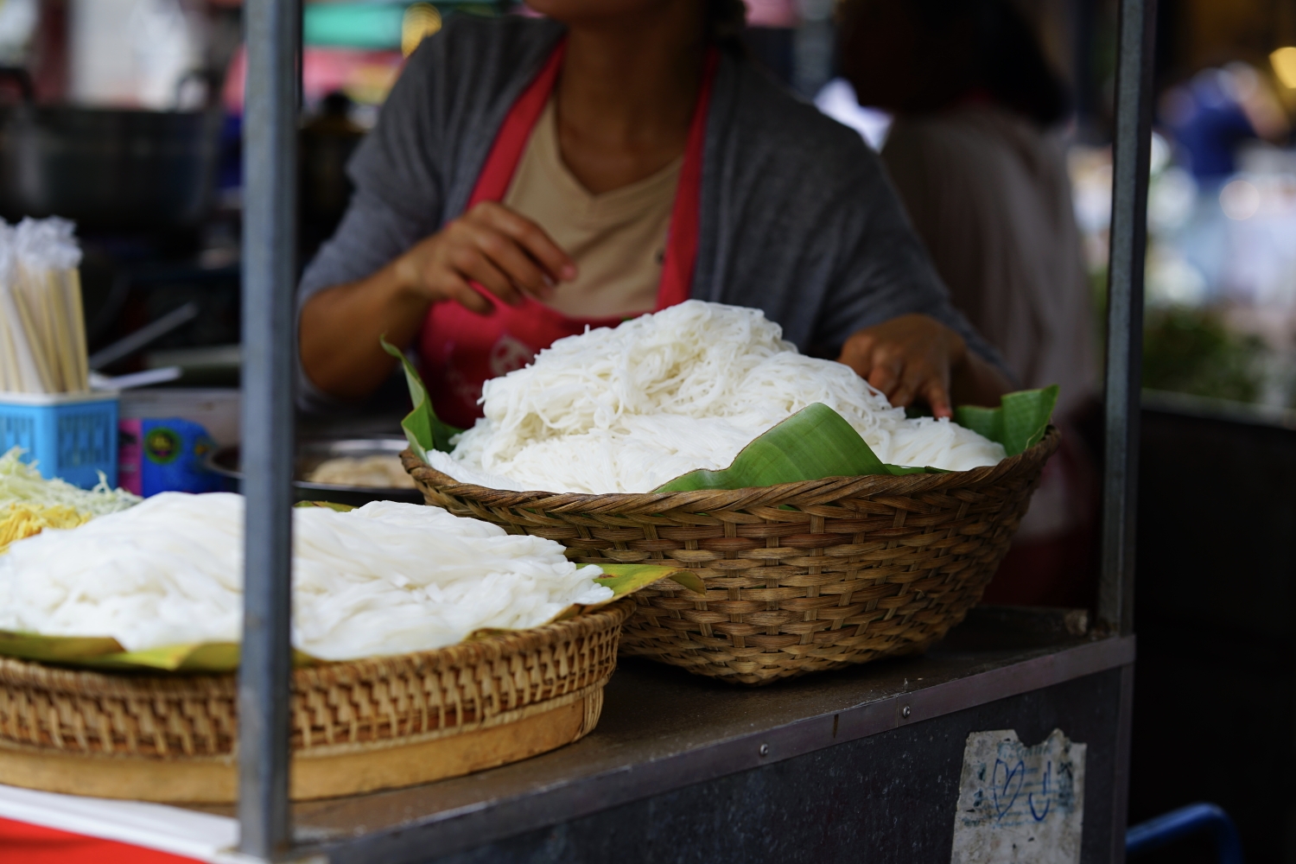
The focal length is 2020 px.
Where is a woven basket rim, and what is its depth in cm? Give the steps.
Position in the image: (738, 498)
Edge pixels: (416, 477), (1054, 451)
Span in the image = sqrt((1054 - 416)**2 + (477 - 451)**2) = 639 px
Physical span ~ 42.9 cm
Distance = focal length * physical span / span in the image = 2020 * 42.9 / 639 = 135.6 cm
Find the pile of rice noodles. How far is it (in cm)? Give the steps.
Position in the image: (676, 406)
Edge pixels: (428, 456), (1000, 444)
Span in the image = sqrt((1000 - 428)**2 + (456 - 444)**2) = 572 px
Physical span ~ 41.7 cm
Distance = focal length * physical span / span in the image = 2020 * 41.7 / 572 = 147.3 cm
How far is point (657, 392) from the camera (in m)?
1.50
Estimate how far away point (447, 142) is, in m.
2.06
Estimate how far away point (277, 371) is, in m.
1.17
